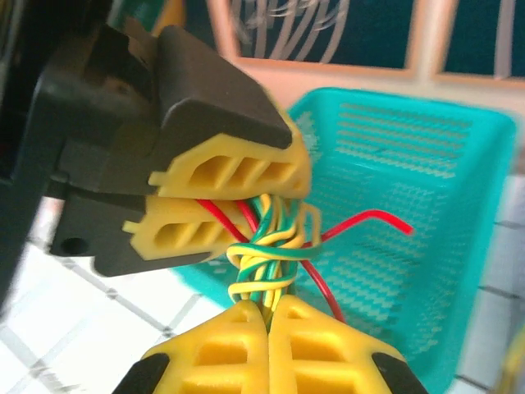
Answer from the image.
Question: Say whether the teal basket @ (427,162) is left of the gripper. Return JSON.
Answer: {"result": false}

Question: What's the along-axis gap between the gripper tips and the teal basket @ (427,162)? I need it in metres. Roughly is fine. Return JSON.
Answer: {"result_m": 0.35}

